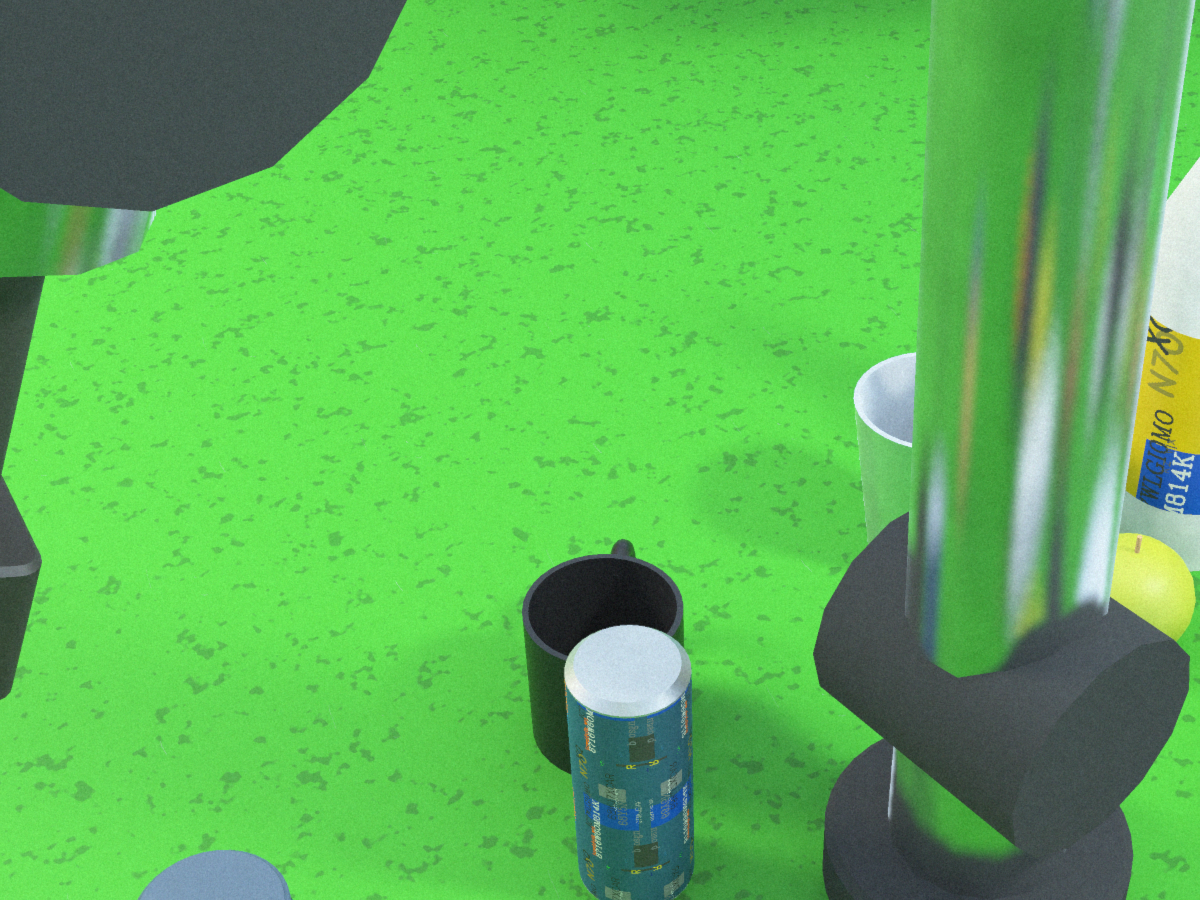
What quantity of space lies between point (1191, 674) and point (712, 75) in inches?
27.28

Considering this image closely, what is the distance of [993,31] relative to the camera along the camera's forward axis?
0.545m

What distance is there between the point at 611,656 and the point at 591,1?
0.920 metres

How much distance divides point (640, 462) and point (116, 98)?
80.2 centimetres

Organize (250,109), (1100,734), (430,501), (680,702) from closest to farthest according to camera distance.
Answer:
(250,109) < (1100,734) < (680,702) < (430,501)

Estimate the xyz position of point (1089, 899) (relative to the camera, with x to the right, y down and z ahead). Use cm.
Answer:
(20.8, 19.1, 79.2)

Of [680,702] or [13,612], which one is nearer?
[13,612]

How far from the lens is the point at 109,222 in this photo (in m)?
0.336

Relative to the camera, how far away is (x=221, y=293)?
1.247 m

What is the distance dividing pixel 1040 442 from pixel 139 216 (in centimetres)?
37.5

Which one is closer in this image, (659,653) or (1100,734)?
(1100,734)

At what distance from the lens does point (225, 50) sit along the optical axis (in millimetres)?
303

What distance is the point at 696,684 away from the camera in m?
0.947

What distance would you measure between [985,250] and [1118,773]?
0.263 m

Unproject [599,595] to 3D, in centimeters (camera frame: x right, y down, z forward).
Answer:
(0.0, 7.2, 92.3)

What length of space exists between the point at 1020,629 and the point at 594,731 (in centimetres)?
18.2

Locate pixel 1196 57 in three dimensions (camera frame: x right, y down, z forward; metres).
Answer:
(0.464, -0.305, 1.450)

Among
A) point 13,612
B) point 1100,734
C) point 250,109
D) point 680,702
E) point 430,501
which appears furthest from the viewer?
point 430,501

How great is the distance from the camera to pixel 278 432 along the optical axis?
112.5 centimetres

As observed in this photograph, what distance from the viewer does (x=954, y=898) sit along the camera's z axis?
31.29 inches

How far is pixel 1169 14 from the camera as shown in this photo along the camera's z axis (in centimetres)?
54.1

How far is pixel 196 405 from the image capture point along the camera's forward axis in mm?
1150
